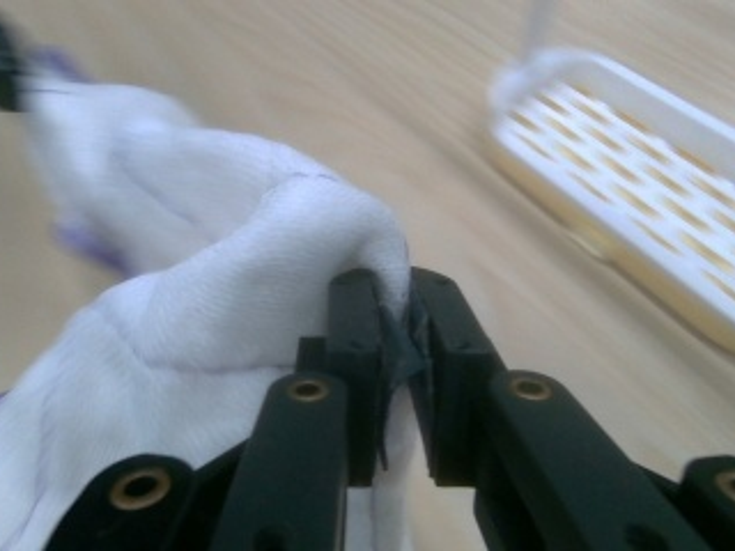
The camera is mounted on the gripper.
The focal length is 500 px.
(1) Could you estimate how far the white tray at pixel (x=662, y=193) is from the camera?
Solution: I'd estimate 0.207 m.
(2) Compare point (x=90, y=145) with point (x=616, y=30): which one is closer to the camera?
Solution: Point (x=90, y=145), it seems.
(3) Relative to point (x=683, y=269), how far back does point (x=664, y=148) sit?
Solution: Looks like 0.035 m.
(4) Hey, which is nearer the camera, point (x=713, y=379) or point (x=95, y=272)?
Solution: Point (x=713, y=379) is nearer the lens.
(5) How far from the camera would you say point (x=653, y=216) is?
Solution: About 0.201 m.
